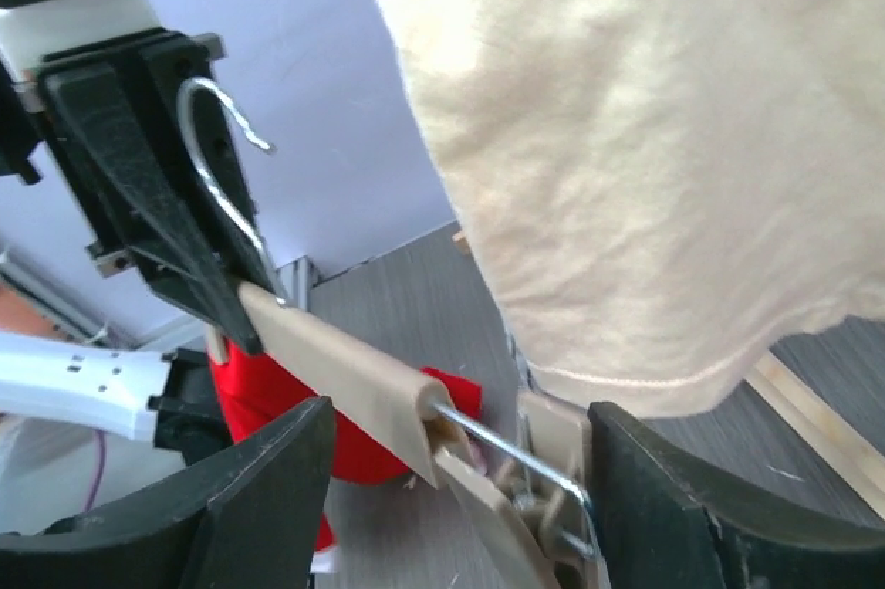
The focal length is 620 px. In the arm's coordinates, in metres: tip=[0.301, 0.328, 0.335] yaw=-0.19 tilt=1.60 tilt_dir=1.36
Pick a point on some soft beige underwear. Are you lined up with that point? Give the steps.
Soft beige underwear: pixel (745, 163)
Spot straight below the gripper: (472, 436)
Gap right in the image ≈ 0.085 m
Gap up in the image ≈ 0.060 m
Image right, in the arm's axes = (cos(yaw), sin(yaw)) = (cos(-0.19), sin(-0.19)) = (0.982, -0.189)
Image up, in the arm's axes = (-sin(yaw), cos(yaw)) = (0.189, 0.982)
Move = gap right × image right + gap up × image up = 0.085 × (0.982, -0.189) + 0.060 × (0.189, 0.982) = (0.095, 0.043) m
New position = tip + move = (0.301, 0.328) + (0.095, 0.043) = (0.396, 0.371) m
Length of the move = √(0.095² + 0.043²) = 0.104 m
Lined up (within 0.02 m)? 0.104 ≥ 0.02, so no
